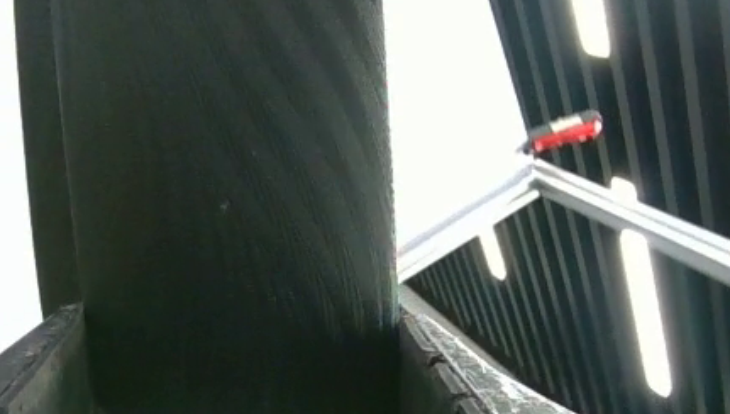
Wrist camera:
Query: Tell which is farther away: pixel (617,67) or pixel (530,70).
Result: Pixel (530,70)
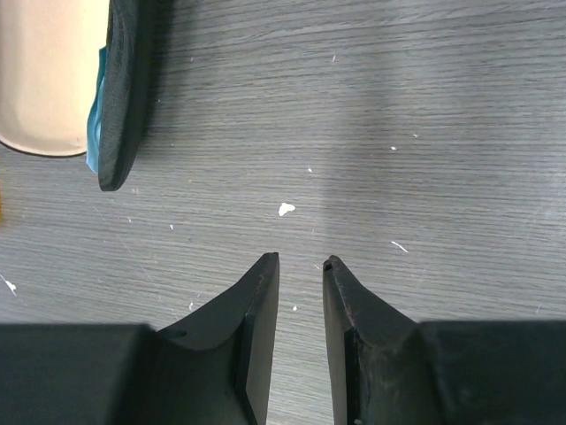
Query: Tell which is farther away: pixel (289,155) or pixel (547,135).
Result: Pixel (289,155)
